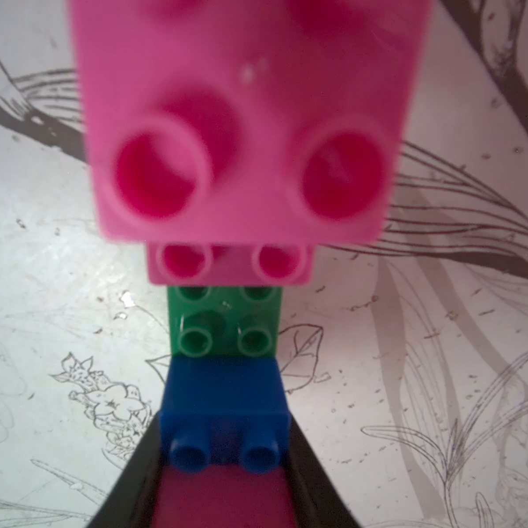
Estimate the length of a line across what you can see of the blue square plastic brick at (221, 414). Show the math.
Real span: about 3.1 cm
Edge pixels: (159, 413), (290, 417)
Span in pixels = sqrt((290 - 159)^2 + (417 - 413)^2) = 131 px
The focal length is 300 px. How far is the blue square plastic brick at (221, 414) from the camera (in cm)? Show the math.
Distance from the camera = focal length * real span / span in pixels = 300 * 3.1 / 131 = 7.1 cm
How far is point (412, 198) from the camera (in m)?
0.092
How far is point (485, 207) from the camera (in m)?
0.094
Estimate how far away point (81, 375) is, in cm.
11.5
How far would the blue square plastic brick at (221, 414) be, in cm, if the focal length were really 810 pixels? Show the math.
Distance from the camera = focal length * real span / span in pixels = 810 * 3.1 / 131 = 19.2 cm
